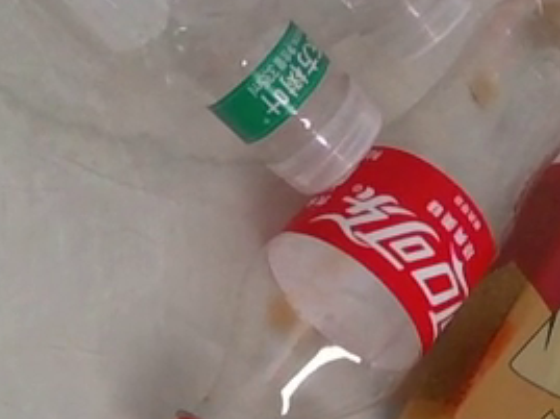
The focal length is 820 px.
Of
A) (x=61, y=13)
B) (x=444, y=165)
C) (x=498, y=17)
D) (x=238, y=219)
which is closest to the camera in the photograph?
(x=61, y=13)

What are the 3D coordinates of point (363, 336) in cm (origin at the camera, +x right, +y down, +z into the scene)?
(2.5, 3.8, 24.7)

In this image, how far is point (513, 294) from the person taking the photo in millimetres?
296

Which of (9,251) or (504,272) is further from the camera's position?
(504,272)

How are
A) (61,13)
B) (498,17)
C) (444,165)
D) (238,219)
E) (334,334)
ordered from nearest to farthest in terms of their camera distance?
(334,334) → (61,13) → (238,219) → (444,165) → (498,17)

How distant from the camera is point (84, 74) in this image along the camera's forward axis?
271 mm

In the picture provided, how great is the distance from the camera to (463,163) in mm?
339

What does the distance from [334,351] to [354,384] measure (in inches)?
0.51

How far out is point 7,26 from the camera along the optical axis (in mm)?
260

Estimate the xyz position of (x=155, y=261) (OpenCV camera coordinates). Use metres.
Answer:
(-0.042, 0.017, 0.275)

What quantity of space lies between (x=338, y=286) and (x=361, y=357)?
22 millimetres

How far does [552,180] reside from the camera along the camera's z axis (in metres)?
0.325

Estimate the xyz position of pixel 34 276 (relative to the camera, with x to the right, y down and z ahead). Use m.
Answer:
(-0.077, 0.021, 0.256)

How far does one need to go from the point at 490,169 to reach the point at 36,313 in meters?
0.193

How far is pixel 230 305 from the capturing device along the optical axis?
286 mm

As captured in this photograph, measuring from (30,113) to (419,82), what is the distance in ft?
0.468

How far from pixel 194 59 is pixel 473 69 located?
153mm

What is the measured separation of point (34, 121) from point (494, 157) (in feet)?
0.622

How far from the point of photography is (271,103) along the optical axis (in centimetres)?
25.5

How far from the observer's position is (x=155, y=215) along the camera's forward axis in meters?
0.277

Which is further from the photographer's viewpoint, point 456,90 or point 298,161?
point 456,90

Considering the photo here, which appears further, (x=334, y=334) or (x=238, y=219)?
(x=238, y=219)

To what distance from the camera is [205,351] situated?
0.917 ft
